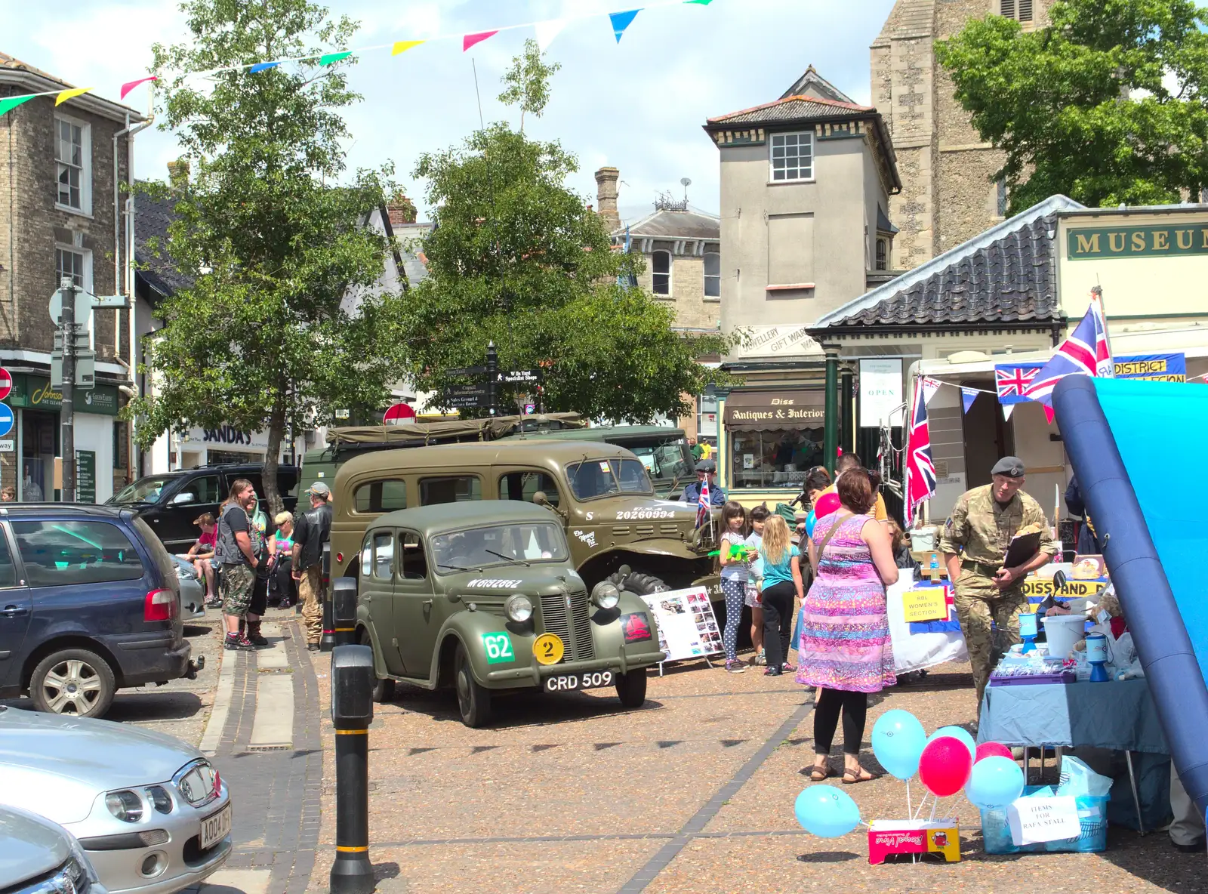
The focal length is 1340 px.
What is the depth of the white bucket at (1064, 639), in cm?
707.4
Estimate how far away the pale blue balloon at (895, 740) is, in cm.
643.4
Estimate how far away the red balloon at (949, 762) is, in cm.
617.2
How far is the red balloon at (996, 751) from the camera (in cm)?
631.2
